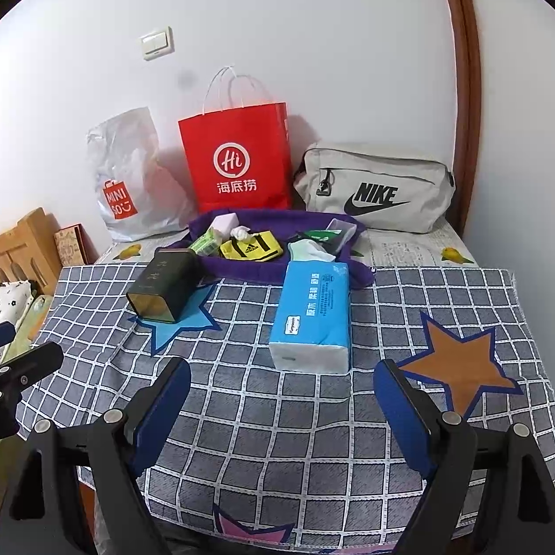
Between the purple cloth at (x=277, y=271) and the yellow pouch at (x=250, y=249), the nearer to the camera turns out to be the purple cloth.
Edge to edge, the blue tissue pack at (x=314, y=315) spans 8.7 centimeters.
From the viewpoint of this photo, the dark green tin at (x=162, y=284) is 37.8 centimeters away.
